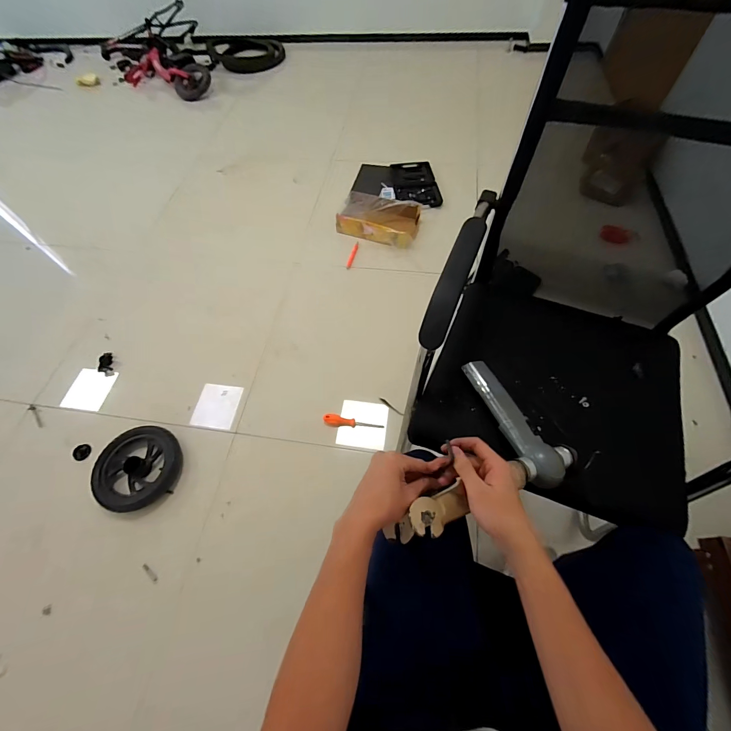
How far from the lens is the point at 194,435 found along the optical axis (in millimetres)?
1144

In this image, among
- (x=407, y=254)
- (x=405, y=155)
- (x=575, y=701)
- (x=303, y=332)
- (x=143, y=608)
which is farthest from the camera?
(x=405, y=155)

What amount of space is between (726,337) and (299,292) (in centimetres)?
152.4

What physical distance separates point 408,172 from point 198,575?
1.901 meters

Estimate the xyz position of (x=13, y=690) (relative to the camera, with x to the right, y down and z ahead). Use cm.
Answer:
(-87.4, 80.6, 86.2)

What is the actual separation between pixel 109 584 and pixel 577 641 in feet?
3.859

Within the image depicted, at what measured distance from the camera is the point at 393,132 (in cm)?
200.0

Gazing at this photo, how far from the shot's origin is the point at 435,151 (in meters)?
1.872

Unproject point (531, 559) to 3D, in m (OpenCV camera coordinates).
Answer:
(0.173, 0.201, 0.361)

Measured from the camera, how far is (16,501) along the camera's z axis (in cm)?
112.9

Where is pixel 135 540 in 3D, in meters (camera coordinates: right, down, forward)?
(-0.674, 0.511, 1.015)

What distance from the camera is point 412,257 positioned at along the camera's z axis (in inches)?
57.30

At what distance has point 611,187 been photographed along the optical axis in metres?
1.484

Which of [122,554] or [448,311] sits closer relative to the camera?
[448,311]

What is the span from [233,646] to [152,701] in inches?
7.75

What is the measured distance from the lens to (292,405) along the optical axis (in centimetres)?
117.0

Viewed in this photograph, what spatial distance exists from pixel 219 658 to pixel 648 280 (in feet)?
6.267

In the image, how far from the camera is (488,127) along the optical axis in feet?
6.310

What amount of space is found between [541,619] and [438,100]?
2.704 metres

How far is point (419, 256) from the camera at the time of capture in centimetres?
144.4

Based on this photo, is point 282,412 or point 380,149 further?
point 380,149

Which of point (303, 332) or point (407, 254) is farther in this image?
point (407, 254)

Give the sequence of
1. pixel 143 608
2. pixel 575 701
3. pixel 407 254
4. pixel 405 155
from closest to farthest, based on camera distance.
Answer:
pixel 575 701, pixel 143 608, pixel 407 254, pixel 405 155
